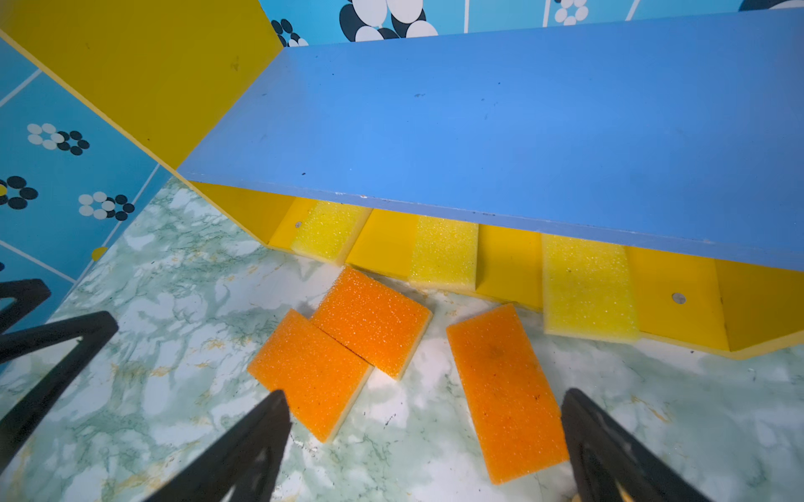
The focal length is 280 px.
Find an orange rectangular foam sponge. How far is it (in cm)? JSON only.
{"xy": [515, 410], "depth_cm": 22.4}
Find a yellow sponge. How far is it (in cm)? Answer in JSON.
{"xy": [590, 309], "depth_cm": 24.1}
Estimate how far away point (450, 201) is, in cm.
18.5
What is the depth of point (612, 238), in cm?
16.0
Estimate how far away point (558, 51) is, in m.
0.241
